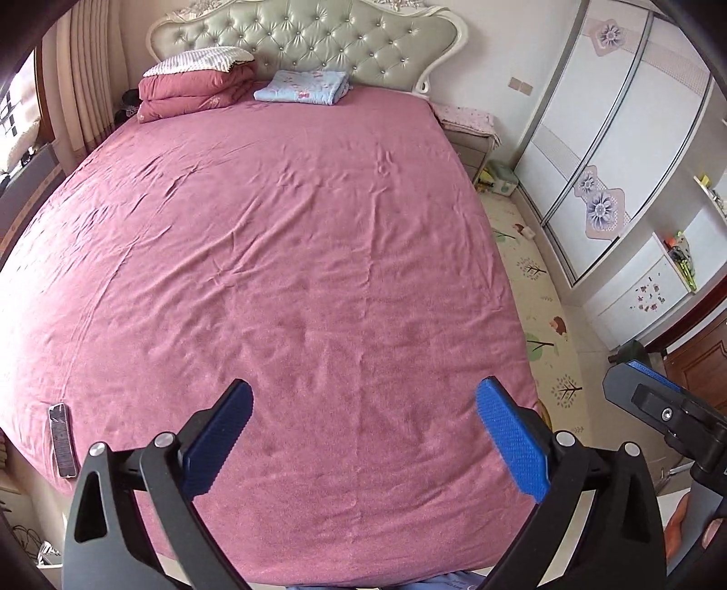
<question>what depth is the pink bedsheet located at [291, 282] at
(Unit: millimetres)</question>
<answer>544 mm</answer>
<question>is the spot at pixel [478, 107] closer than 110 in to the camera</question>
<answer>yes</answer>
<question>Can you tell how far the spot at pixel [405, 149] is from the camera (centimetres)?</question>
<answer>94.7 cm</answer>
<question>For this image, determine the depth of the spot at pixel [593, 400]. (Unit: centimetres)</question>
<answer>109.1 cm</answer>
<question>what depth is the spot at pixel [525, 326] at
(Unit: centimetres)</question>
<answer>125.7 cm</answer>
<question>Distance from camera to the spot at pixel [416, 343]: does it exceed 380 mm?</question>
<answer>yes</answer>
